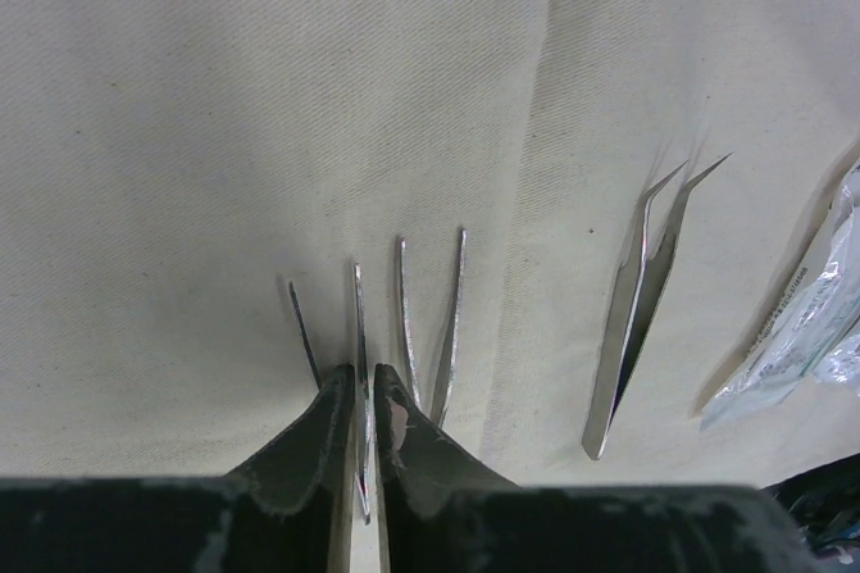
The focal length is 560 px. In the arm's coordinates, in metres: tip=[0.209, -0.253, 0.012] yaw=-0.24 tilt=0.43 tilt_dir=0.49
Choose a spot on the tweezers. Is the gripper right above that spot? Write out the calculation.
Tweezers: at (642, 274)
Spot straight below the gripper: (362, 376)
Gap right in the image ≈ 0.085 m
Gap up in the image ≈ 0.017 m
Image right, in the arm's axes = (cos(yaw), sin(yaw)) = (cos(-0.24), sin(-0.24)) = (0.971, -0.238)
Image up, in the arm's axes = (-sin(yaw), cos(yaw)) = (0.238, 0.971)
Move = gap right · image right + gap up · image up = 0.085 · (0.971, -0.238) + 0.017 · (0.238, 0.971) = (0.087, -0.004) m
Target = tip + move = (0.209, -0.253) + (0.087, -0.004) = (0.296, -0.257) m
Distance to move = √(0.087² + (-0.004)²) = 0.087 m
Lined up (within 0.02 m)? 0.087 ≥ 0.02, so no
